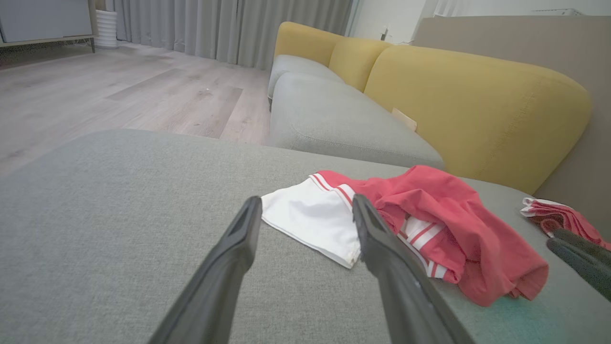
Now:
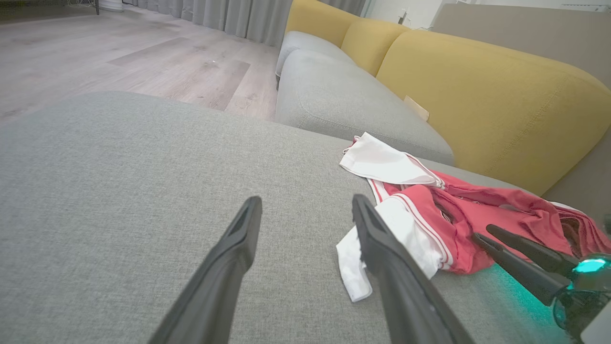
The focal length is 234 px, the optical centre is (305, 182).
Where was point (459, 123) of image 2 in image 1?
[445, 131]
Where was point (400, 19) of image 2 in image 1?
[382, 36]
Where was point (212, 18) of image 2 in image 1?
[203, 48]
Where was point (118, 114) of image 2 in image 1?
[122, 152]
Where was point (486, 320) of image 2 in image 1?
[474, 317]
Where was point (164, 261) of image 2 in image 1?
[173, 284]
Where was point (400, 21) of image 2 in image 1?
[382, 37]
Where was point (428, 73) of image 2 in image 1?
[412, 85]
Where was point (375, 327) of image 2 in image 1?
[368, 330]
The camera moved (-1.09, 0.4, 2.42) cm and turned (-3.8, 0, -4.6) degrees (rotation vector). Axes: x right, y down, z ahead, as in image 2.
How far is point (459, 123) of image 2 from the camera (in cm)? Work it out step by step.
Same point in image 1: (445, 131)
Lens distortion: small
Corrected for the turn = (445, 131) rotated by (3.8, 0, 4.6) degrees = (451, 126)
Parallax in x = 451 - 459 = -8 px, too small to triangulate
Depth by eye ≈ 81.7 cm
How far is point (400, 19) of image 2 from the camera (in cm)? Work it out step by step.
Same point in image 1: (382, 36)
Lens distortion: small
Corrected for the turn = (382, 36) rotated by (3.8, 0, 4.6) degrees = (398, 21)
Parallax in x = 398 - 400 = -2 px, too small to triangulate
Depth by eye ≈ 203.2 cm
